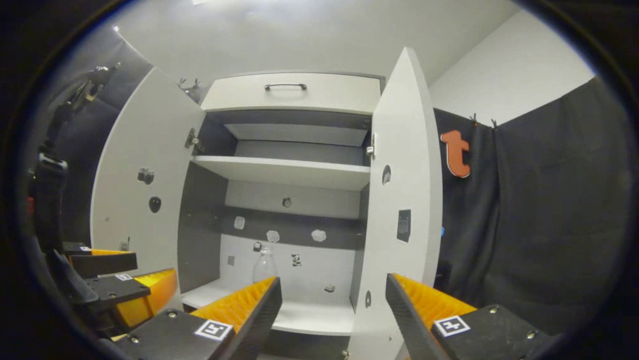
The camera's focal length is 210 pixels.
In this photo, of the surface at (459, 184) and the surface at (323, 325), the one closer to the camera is the surface at (323, 325).
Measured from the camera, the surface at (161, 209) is 368 mm away.
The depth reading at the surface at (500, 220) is 694 mm.
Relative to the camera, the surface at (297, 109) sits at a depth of 478 mm.
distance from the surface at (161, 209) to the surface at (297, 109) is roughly 430 mm
